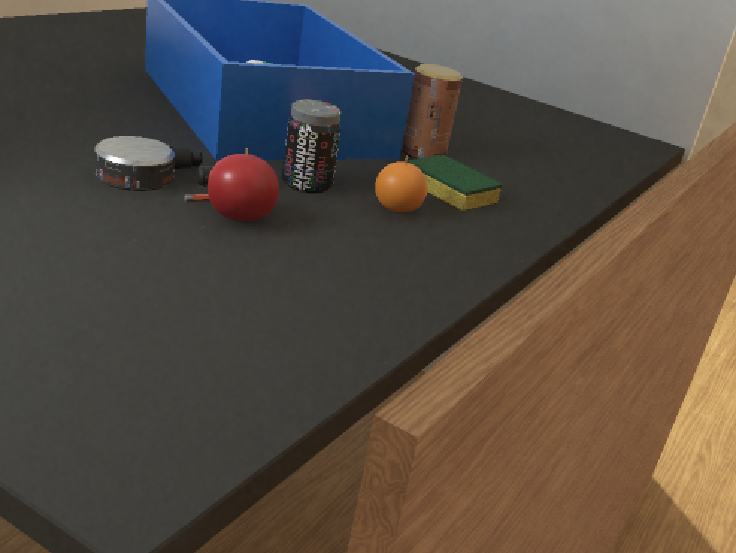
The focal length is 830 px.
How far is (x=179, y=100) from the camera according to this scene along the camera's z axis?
3.887ft

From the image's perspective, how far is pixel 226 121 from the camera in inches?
40.88

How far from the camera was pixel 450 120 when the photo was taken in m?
1.162

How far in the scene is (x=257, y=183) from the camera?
872 millimetres

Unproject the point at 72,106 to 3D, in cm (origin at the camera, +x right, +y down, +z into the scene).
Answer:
(-39.2, -22.5, 114.4)

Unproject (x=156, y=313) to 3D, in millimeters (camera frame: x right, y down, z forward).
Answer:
(-180, 32, 722)

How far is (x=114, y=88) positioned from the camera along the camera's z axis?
1241 mm

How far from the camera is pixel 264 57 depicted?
1.413 meters

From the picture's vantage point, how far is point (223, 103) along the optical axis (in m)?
1.026

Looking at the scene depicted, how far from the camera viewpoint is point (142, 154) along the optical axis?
0.940m

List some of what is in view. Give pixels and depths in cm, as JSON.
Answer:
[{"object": "sponge", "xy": [457, 183], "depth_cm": 104.5}, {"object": "can", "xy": [430, 111], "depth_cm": 114.5}, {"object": "jar", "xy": [311, 145], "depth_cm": 97.7}]

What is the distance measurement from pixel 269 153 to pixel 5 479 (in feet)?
2.078
